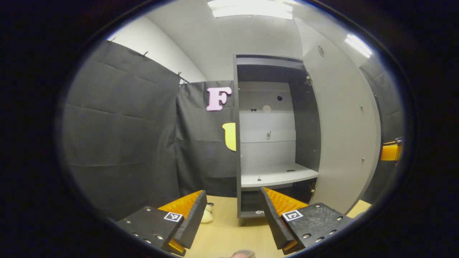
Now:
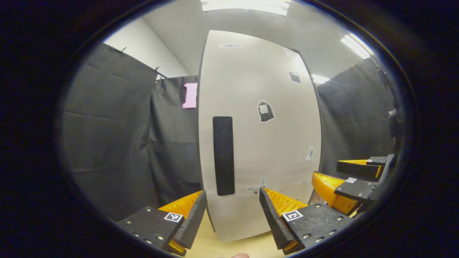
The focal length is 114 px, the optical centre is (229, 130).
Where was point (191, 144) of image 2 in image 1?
[215, 143]
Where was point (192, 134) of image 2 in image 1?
[216, 134]
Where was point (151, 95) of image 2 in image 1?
[176, 98]
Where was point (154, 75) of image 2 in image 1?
[177, 79]
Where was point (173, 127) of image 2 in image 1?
[199, 127]
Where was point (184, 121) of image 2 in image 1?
[208, 122]
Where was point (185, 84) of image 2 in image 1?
[208, 89]
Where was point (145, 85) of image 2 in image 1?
[170, 88]
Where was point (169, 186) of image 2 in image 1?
[191, 182]
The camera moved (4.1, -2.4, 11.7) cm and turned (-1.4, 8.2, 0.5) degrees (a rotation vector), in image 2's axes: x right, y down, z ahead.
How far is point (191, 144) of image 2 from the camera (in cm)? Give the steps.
In image 1: (215, 143)
Lens distortion: small
Corrected for the turn = (215, 143) rotated by (1.4, -8.2, -0.5) degrees = (198, 141)
Shift in x = 198 - 191 = 7 px, too small to triangulate
Depth ~ 91.4 cm
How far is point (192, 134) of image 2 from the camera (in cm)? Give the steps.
In image 1: (216, 134)
Lens distortion: small
Corrected for the turn = (216, 134) rotated by (1.4, -8.2, -0.5) degrees = (199, 131)
Shift in x = 199 - 192 = 7 px, too small to triangulate
Depth ~ 94.7 cm
